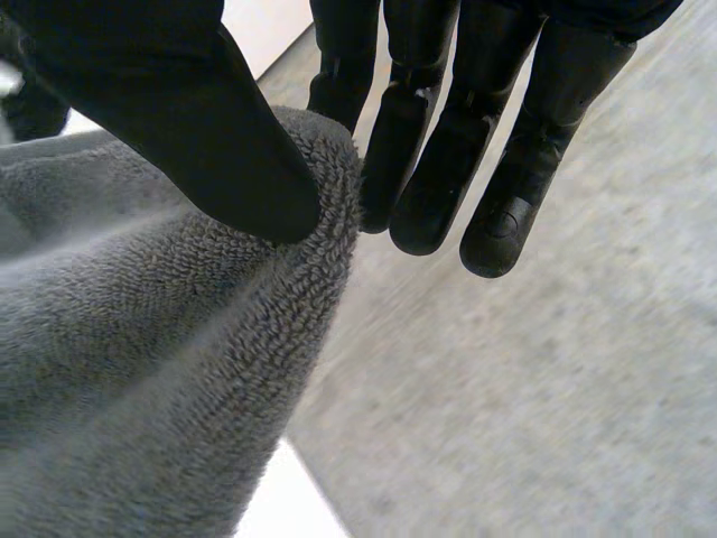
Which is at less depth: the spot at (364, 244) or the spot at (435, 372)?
The spot at (435, 372), by the look of it.
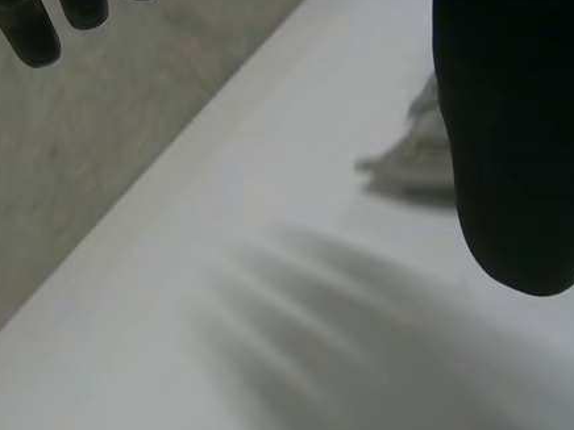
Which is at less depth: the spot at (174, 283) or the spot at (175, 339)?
The spot at (175, 339), by the look of it.
